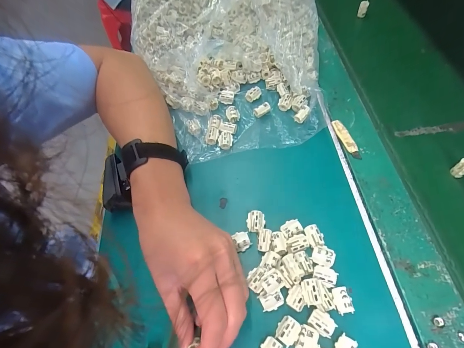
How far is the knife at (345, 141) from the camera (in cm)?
33.1
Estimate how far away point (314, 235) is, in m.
0.27
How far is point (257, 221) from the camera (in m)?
0.29
